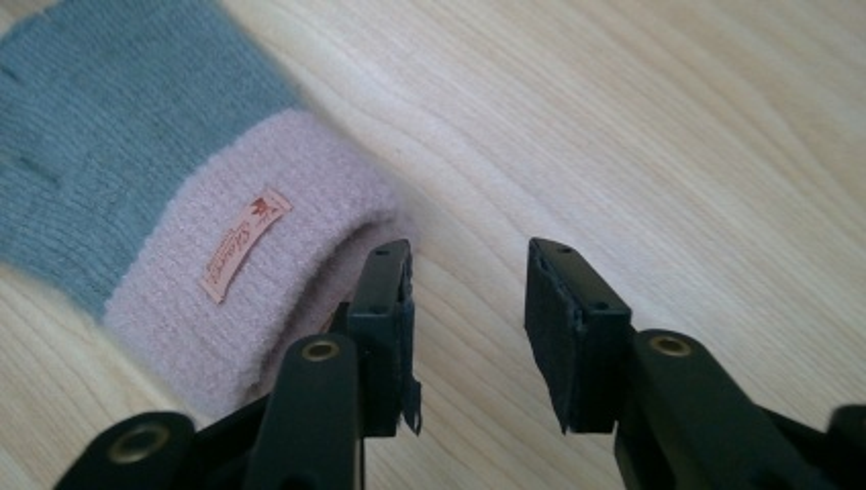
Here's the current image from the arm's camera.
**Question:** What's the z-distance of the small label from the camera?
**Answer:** Approximately 11.5 cm.

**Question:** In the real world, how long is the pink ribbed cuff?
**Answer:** Looks like 8.0 cm.

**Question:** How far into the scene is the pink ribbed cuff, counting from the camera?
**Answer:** About 11.0 cm from the camera.

